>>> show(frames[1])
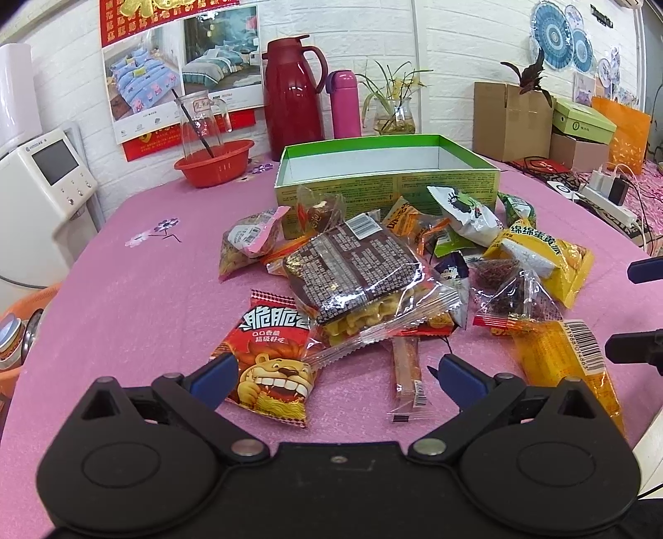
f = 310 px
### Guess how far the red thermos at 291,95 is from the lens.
about 58.1cm

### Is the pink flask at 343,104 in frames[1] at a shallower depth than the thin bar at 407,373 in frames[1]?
no

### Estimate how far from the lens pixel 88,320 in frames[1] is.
about 28.1cm

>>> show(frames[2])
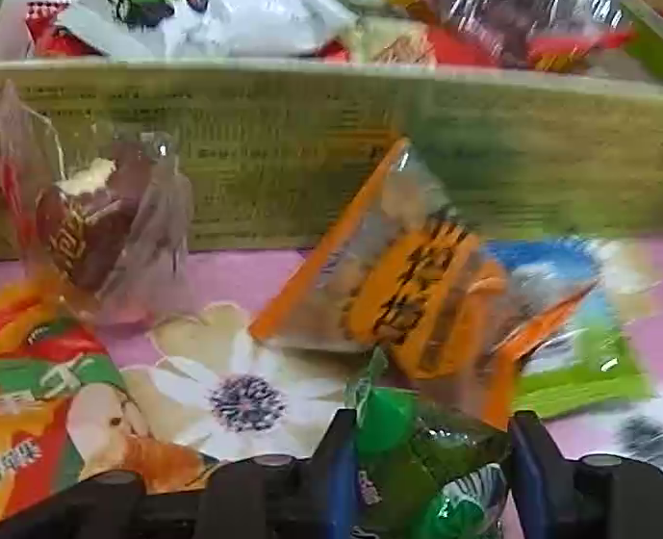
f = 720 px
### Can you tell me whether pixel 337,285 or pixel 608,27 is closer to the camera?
pixel 337,285

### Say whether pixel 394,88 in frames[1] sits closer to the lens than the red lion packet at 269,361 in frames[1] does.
no

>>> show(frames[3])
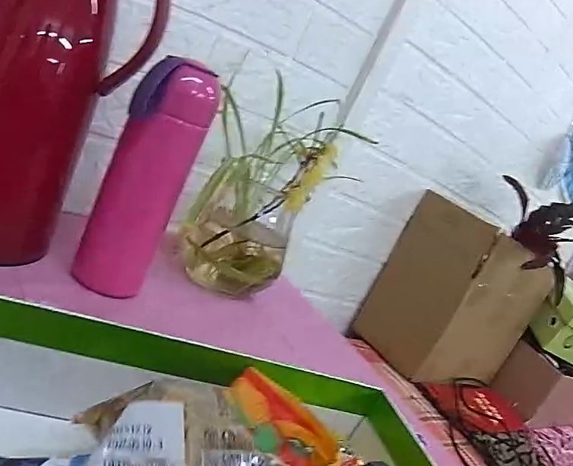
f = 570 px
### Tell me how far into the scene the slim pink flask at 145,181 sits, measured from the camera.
about 42.0cm

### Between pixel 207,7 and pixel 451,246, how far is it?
about 46.3cm

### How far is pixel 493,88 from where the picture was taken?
about 81.8cm

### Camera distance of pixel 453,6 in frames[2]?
about 26.7cm

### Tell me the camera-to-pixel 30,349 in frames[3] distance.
about 25.5cm

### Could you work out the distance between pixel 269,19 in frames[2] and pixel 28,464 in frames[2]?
about 17.6cm

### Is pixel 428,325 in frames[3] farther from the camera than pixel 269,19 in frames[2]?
yes

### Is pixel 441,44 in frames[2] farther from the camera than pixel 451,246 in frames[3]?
no

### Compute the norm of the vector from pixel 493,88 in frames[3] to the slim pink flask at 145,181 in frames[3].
about 61.3cm

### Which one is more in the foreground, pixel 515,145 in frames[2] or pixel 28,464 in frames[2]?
pixel 28,464 in frames[2]

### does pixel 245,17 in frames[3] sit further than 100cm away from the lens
no

